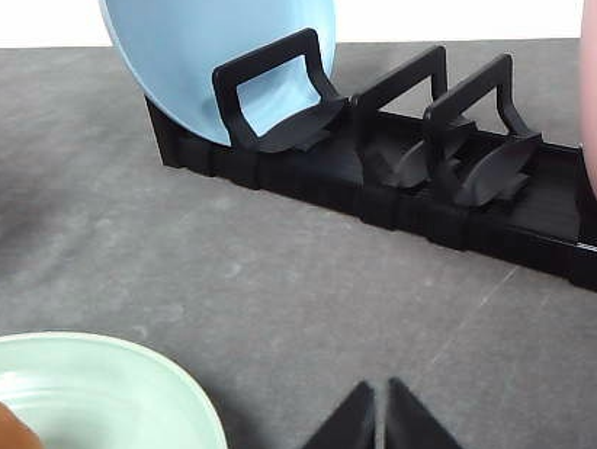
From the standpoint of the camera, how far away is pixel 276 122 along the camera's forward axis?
499mm

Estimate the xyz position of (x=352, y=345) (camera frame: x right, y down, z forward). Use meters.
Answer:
(0.025, 0.057, 0.309)

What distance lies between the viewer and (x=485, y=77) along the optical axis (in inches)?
15.26

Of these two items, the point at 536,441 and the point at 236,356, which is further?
the point at 236,356

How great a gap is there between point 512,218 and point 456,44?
35.9 cm

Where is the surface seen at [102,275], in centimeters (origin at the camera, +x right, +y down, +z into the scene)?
(-11.0, 2.9, 38.9)

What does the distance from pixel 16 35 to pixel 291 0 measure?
0.448 metres

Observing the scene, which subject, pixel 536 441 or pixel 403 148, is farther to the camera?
pixel 403 148

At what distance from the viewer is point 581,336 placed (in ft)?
0.962

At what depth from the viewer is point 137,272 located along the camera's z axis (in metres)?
0.386

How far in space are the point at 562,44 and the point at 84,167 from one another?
0.463 metres

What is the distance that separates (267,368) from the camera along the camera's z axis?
1.000 ft

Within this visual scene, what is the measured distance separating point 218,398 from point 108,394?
0.046 m

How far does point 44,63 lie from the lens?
0.764 meters

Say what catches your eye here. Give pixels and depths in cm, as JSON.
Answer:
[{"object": "black dish rack", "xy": [481, 212], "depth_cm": 35.9}, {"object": "blue plate", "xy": [214, 7], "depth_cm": 48.3}]

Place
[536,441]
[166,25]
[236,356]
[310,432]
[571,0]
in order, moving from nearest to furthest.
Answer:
[536,441], [310,432], [236,356], [166,25], [571,0]

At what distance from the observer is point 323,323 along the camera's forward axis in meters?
0.326

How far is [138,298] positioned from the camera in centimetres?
36.4
